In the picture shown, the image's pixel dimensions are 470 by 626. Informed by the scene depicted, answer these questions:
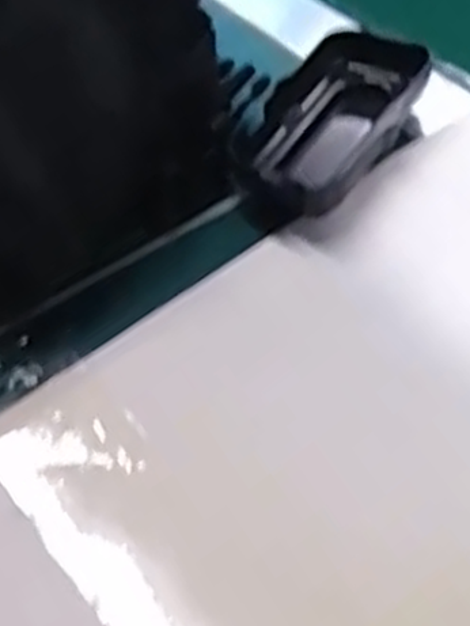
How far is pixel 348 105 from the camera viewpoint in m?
0.453

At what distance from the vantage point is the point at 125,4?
1.348 feet

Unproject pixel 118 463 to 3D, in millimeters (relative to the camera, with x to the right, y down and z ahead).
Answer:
(-38, 49, 340)

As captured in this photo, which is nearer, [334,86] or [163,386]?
[163,386]

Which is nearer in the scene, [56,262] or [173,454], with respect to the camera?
[173,454]

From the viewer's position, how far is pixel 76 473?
1.091 feet

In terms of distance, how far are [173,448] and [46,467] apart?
0.138 ft

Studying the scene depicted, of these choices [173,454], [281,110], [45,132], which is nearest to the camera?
[173,454]

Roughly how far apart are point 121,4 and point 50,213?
0.316 feet

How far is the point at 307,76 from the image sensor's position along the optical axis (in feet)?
1.430

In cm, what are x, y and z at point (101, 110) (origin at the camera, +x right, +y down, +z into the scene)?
(-5.2, -7.9, 39.0)

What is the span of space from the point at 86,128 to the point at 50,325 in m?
0.077

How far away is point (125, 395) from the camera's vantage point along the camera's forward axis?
0.355m

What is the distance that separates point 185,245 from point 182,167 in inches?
1.23

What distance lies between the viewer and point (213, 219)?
0.411 m

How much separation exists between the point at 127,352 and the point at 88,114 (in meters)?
0.095

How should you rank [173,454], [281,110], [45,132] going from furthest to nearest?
[281,110]
[45,132]
[173,454]

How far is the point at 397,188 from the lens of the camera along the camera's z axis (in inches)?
16.28

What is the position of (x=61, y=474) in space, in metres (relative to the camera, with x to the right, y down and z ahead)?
(-0.055, 0.051, 0.331)

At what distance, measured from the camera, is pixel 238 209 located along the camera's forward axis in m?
0.415

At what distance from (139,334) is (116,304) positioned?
18 mm

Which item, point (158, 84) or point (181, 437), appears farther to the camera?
point (158, 84)

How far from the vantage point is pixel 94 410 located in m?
0.351
